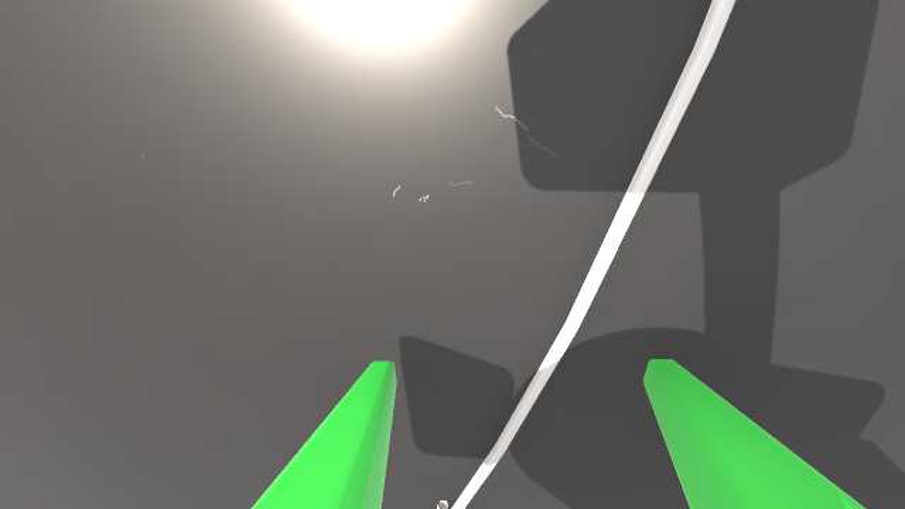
Measured from the fingertips, point (270, 409) is 3 inches away.
The gap from the gripper tips to point (552, 184) is around 2 inches.
By my estimate, point (399, 113) is 4 inches from the camera.
To center on point (399, 113), the arm must translate left.
